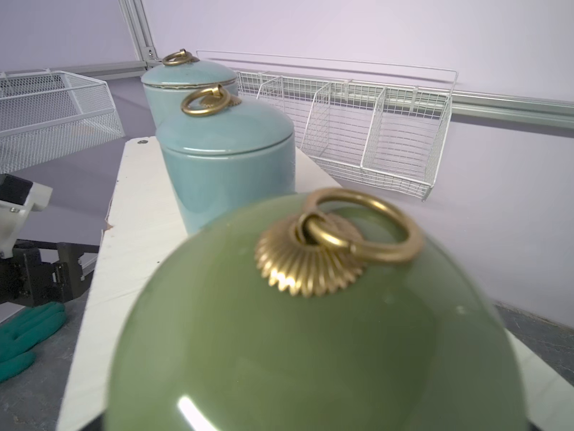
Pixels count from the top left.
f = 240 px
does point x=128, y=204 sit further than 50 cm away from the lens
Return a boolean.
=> false
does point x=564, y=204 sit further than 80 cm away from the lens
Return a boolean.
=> false
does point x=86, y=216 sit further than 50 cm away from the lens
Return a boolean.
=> true
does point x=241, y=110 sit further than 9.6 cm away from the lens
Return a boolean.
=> true
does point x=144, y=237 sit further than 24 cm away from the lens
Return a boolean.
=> false
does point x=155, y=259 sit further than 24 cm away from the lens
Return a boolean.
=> false
